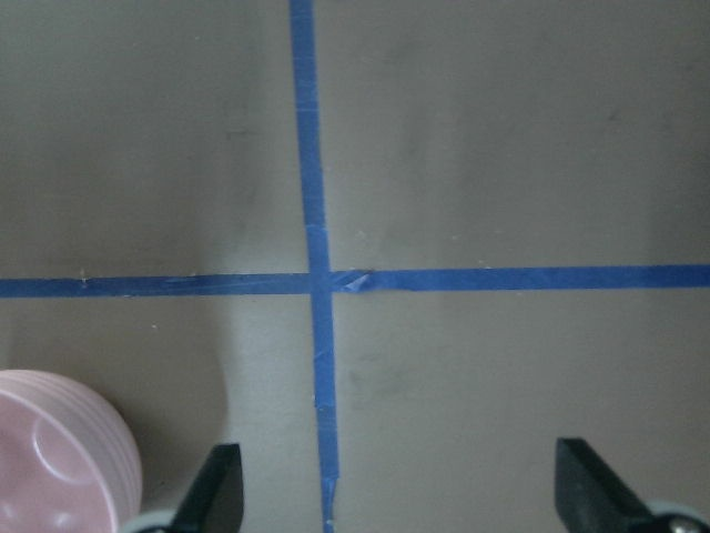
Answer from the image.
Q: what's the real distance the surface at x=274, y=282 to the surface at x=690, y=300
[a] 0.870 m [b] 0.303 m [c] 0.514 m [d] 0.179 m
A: d
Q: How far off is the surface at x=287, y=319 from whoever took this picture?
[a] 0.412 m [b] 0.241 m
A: b
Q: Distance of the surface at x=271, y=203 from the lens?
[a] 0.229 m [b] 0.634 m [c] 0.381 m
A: a
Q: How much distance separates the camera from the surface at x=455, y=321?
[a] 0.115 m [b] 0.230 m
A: b
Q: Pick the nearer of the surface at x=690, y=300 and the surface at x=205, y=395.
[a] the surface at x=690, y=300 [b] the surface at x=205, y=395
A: a
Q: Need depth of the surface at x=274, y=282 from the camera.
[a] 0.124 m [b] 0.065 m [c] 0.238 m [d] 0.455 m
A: c
